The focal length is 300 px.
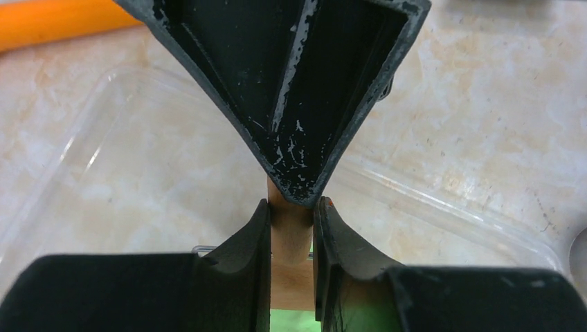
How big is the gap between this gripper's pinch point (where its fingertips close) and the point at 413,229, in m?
0.122

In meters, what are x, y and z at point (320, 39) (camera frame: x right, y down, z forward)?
(0.006, -0.033, 0.077)

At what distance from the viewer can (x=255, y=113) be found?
0.308 ft

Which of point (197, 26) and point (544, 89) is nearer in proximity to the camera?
point (197, 26)

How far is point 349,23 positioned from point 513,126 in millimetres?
230

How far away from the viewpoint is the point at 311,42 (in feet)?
0.254

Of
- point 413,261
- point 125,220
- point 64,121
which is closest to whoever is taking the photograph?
point 413,261

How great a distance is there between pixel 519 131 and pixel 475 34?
0.092 m

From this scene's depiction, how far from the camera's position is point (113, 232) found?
0.242m

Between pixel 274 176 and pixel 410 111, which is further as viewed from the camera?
pixel 410 111

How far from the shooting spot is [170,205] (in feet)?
0.800

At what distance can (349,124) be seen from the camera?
3.45 inches

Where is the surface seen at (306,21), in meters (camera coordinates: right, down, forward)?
(0.002, -0.036, 0.074)

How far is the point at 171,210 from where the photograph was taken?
24.3 cm

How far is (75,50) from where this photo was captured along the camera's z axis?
27.9cm

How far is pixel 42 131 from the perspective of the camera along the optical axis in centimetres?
26.5

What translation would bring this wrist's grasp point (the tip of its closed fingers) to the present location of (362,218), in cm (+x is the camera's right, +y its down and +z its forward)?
(5.0, 2.2, 8.3)

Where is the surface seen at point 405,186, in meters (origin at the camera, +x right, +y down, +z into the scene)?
(0.084, 0.016, 0.235)

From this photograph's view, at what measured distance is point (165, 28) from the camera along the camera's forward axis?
0.074 m

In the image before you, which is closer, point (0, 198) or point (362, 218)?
point (362, 218)

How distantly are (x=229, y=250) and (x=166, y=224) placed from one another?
0.183 m

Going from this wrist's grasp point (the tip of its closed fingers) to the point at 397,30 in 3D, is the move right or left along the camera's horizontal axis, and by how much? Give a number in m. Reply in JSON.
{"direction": "right", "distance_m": 0.022}

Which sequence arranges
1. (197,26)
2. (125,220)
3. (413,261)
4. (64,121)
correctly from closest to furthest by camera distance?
(197,26)
(413,261)
(125,220)
(64,121)

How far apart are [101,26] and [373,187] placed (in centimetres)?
27.3

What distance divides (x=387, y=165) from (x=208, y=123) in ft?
0.504

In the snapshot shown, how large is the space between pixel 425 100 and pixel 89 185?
0.957 feet

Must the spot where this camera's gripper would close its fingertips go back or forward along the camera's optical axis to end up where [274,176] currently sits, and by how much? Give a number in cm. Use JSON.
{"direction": "back", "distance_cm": 4.3}
